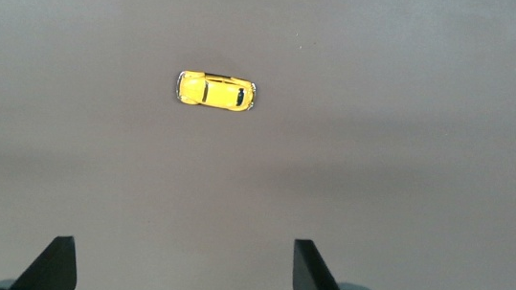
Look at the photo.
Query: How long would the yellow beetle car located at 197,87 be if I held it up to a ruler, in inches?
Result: About 4.4in
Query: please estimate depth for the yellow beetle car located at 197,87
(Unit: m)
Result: About 0.520m
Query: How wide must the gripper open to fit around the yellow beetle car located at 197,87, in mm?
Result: About 46mm
